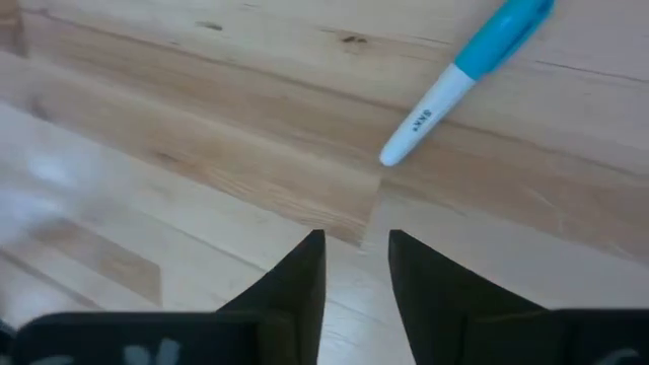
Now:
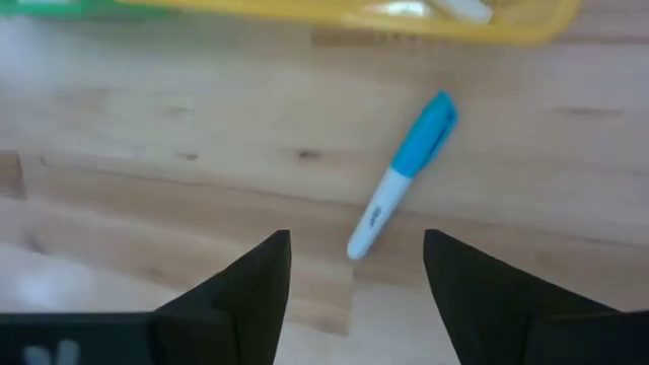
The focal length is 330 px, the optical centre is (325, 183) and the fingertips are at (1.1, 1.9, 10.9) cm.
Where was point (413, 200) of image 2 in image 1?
[464, 109]
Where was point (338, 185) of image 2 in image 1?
[383, 80]
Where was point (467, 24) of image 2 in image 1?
out of view
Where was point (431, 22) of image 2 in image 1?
out of view
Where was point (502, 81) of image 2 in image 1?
out of view
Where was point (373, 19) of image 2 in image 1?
out of view
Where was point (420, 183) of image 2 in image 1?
[480, 89]
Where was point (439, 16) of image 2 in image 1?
out of view
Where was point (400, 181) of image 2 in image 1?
[461, 82]
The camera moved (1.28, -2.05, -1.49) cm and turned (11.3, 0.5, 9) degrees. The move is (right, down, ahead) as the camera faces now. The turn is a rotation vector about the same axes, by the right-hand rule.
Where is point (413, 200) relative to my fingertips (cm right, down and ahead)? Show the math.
Same point in image 1: (464, 109)
Lens distortion: small
Corrected for the turn = (464, 109) rotated by (-11.3, -0.5, -9) degrees = (449, 155)
Shift in y = 155 - 200 = -45 px
Pixels from centre = 155 - 183 = -28 px
Depth = (focal length * move down - pixels from centre * move ahead) / shift = (330 * (-2.05) - (-28) * (-1.49)) / (-45) = (-676.5 - 41.72) / (-45) = -718.22 / (-45) = 16.0 cm
Right of the camera = (x - centre x) * depth / focal length = (413 - 325) * 16.0 / 330 = 4.3 cm
Down from the camera = (y - centre y) * depth / focal length = (200 - 183) * 16.0 / 330 = 0.8 cm
Offset = (right, down, depth) - fingertips = (4.3, 0.8, 16.0) - (1.1, 1.9, 10.9) = (3.2, -1.1, 5.1) cm
Between the fingers? no
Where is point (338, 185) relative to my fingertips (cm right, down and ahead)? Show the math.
Same point in image 1: (383, 80)
Lens distortion: small
Corrected for the turn = (383, 80) rotated by (-11.3, -0.5, -9) degrees = (367, 141)
Shift in y = 141 - 185 = -44 px
Pixels from centre = 141 - 183 = -42 px
Depth = (focal length * move down - pixels from centre * move ahead) / shift = (330 * (-2.05) - (-42) * (-1.49)) / (-44) = (-676.5 - 62.58) / (-44) = -739.08 / (-44) = 16.8 cm
Right of the camera = (x - centre x) * depth / focal length = (338 - 325) * 16.8 / 330 = 0.7 cm
Down from the camera = (y - centre y) * depth / focal length = (185 - 183) * 16.8 / 330 = 0.1 cm
Offset = (right, down, depth) - fingertips = (0.7, 0.1, 16.8) - (1.1, 1.9, 10.9) = (-0.4, -1.8, 5.9) cm
Between the fingers? no
